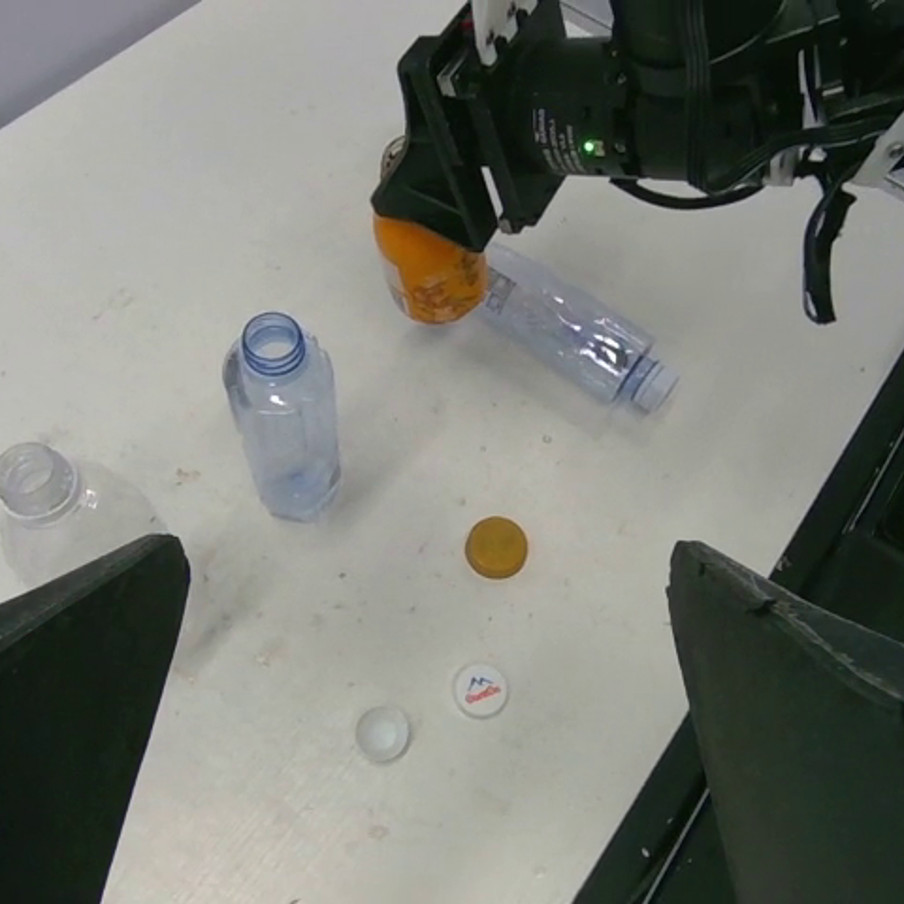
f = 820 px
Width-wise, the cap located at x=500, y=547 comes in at 1.6 in.
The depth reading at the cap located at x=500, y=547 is 21.0 in.
